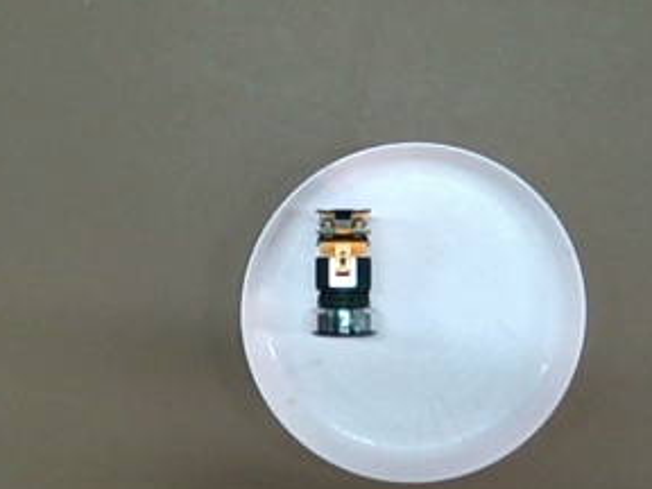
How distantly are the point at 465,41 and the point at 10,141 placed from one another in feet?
0.838

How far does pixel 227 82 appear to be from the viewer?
0.485 metres

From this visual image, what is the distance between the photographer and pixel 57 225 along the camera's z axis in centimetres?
49.3

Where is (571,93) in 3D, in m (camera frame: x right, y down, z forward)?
(0.130, -0.079, 0.477)

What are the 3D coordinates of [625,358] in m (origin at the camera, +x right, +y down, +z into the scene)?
(0.165, 0.063, 0.482)

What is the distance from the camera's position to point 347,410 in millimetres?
485

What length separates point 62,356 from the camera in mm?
496

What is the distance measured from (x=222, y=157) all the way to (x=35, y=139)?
106 mm

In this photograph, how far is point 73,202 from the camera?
492mm

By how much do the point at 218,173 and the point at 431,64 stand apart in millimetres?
129

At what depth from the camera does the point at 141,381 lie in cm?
49.5

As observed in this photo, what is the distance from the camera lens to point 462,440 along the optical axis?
48.2 cm

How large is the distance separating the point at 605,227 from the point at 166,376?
25.7 centimetres

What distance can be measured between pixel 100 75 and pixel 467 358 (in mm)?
255

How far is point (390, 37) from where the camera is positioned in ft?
1.574

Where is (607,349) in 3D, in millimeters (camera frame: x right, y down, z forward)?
(155, 58, 482)

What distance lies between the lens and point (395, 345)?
483 millimetres

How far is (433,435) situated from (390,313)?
7.3cm
